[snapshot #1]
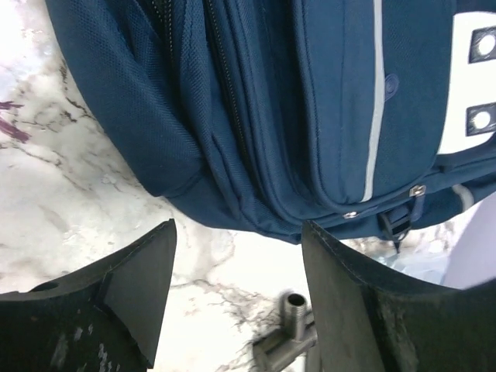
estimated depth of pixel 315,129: 15.8 centimeters
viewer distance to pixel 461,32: 22.8 centimeters
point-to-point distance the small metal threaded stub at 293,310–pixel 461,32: 26.3 centimeters
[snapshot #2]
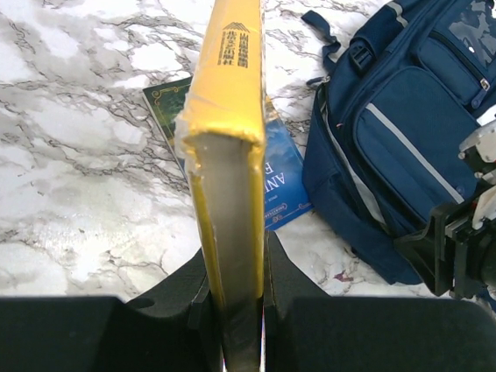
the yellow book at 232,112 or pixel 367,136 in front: the yellow book at 232,112
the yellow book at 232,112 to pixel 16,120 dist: 38.4 centimeters
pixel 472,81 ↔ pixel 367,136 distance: 16.6 centimeters
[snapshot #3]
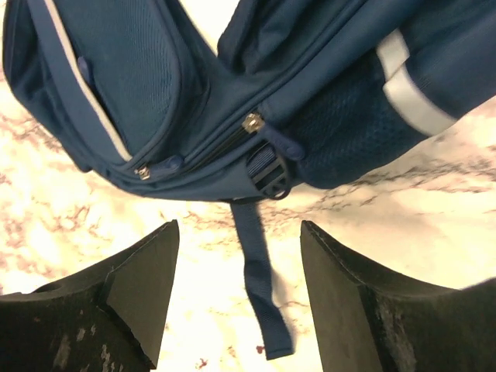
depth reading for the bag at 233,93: 17.1 centimeters
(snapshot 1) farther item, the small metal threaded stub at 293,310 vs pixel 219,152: the small metal threaded stub at 293,310
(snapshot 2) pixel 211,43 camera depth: 7.3 centimeters
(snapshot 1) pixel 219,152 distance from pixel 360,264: 8.5 centimeters
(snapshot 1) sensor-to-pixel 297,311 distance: 27.3 centimeters
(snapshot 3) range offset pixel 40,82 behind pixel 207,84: 10.2 centimeters
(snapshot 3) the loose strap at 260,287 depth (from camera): 26.1 centimeters
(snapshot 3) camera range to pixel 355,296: 7.0 centimeters
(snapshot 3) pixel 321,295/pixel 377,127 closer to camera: pixel 321,295
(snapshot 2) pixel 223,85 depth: 6.2 centimeters
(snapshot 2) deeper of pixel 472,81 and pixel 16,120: pixel 472,81
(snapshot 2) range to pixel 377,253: 39.0 centimeters
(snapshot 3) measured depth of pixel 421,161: 19.4 centimeters
